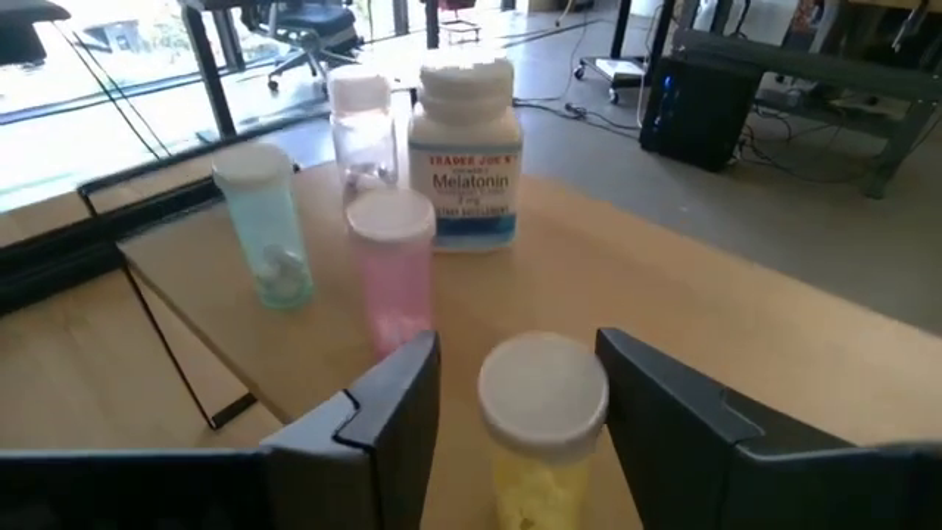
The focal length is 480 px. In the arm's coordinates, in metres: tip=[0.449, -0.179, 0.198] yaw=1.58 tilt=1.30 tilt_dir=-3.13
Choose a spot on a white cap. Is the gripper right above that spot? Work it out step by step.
White cap: pixel (540, 380)
Where the gripper would land: (514, 478)
Error right in the picture ≈ 0.001 m
Error up in the picture ≈ -0.019 m (measured parallel to the ground, though from here the point appears above the landing spot)
Picture right, in the arm's axes = (cos(yaw), sin(yaw)) = (cos(1.58), sin(1.58)) = (-0.009, 1.000)
Picture up, in the arm's axes = (-sin(yaw), cos(yaw)) = (-1.000, -0.009)
Move = error right · picture right + error up · picture up = 0.001 · (-0.009, 1.000) + (-0.019) · (-1.000, -0.009) = (0.019, 0.001) m
Goal = tip + move = (0.449, -0.179) + (0.019, 0.001) = (0.468, -0.178) m
Distance to move = √(0.019² + 0.001²) = 0.019 m
Lined up (within 0.02 m)? 0.019 < 0.02, so yes
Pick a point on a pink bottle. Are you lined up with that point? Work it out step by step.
Pink bottle: pixel (390, 214)
Where the gripper would land: (514, 478)
Error right in the picture ≈ -0.038 m
Error up in the picture ≈ 0.043 m
Picture right, in the arm's axes = (cos(yaw), sin(yaw)) = (cos(1.58), sin(1.58)) = (-0.009, 1.000)
Picture up, in the arm's axes = (-sin(yaw), cos(yaw)) = (-1.000, -0.009)
Move = error right · picture right + error up · picture up = -0.038 · (-0.009, 1.000) + 0.043 · (-1.000, -0.009) = (-0.043, -0.038) m
Goal = tip + move = (0.449, -0.179) + (-0.043, -0.038) = (0.406, -0.217) m
Distance to move = √((-0.043)² + (-0.038)²) = 0.057 m
Lined up (within 0.02 m)? 0.057 ≥ 0.02, so no
